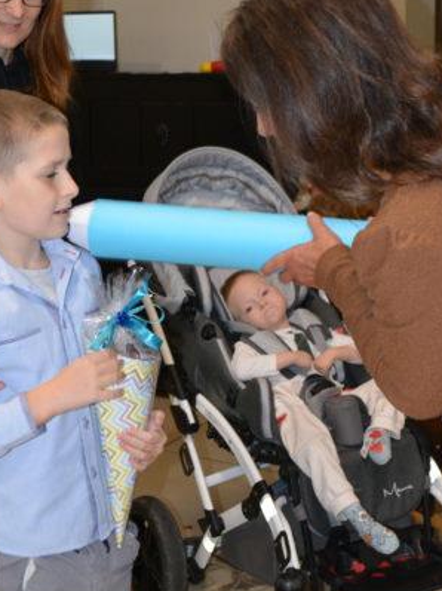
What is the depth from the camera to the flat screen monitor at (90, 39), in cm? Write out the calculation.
Opposite edges: (90, 10), (90, 65)
Real size across the view ≈ 27.2 cm
Size in pixels = 65 − 10 = 55 px
Focal length ≈ 1060 px
Depth = focal length × real size / size in pixels = 1060 × 27.2 / 55 = 524.2 cm
